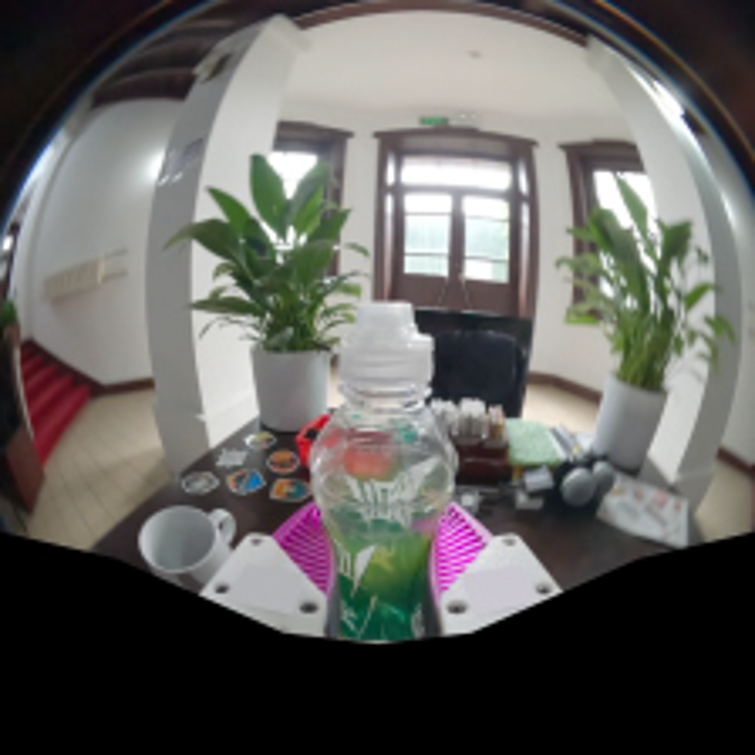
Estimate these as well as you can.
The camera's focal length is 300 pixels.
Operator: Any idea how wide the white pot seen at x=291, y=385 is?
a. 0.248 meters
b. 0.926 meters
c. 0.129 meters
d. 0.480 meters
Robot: c.
